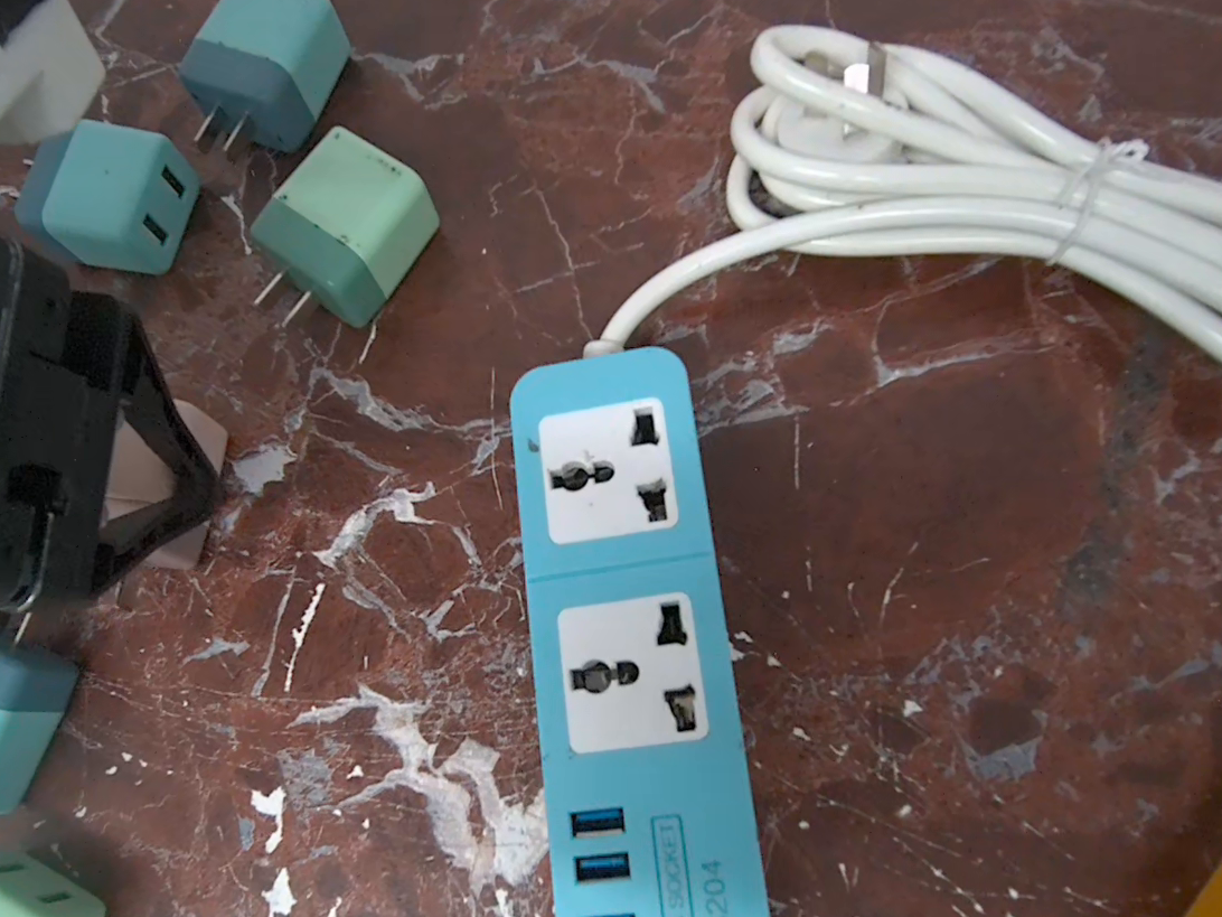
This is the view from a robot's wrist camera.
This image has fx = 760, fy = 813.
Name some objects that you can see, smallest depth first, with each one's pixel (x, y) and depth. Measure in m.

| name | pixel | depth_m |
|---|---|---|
| green plug adapter | [348, 225] | 0.236 |
| teal plug adapter | [96, 194] | 0.256 |

